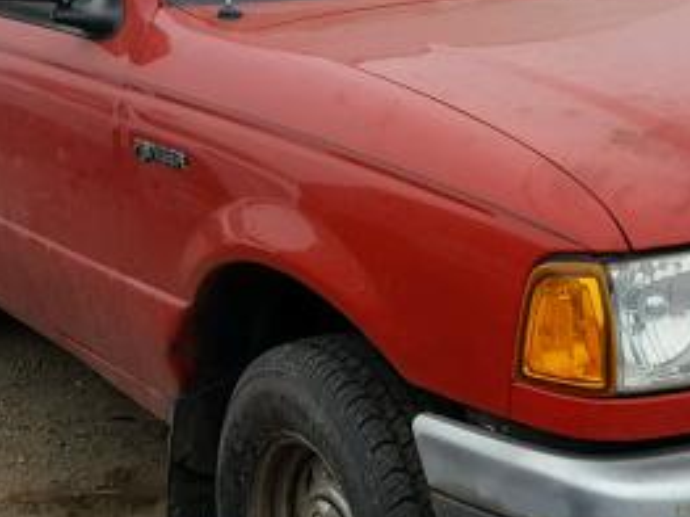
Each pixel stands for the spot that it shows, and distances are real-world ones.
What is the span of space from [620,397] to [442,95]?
2.02 ft

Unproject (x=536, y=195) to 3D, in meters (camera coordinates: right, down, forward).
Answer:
(0.27, -0.09, 2.18)

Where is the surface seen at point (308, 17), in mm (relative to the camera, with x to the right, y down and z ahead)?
(-72, -479, 3071)

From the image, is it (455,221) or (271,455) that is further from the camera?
(271,455)

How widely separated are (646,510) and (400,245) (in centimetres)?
57

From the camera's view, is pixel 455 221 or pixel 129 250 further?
pixel 129 250

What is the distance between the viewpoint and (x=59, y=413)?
15.6 feet

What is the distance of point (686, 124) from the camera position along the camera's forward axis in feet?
7.53

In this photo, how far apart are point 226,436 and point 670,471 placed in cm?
104

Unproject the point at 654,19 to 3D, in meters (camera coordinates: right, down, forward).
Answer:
(0.61, -0.47, 3.00)

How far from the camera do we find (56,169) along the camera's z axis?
3.47 meters

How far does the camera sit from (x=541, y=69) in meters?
2.57

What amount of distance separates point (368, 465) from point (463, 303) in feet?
1.22

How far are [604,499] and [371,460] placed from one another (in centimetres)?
51

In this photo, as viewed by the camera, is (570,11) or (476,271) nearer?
(476,271)

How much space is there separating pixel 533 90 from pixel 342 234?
15.2 inches

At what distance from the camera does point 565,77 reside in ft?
8.27

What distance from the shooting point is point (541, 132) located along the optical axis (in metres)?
2.29

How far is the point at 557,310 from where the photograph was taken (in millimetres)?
2155

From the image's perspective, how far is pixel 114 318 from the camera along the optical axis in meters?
3.40

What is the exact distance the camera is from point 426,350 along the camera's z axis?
2.35 meters
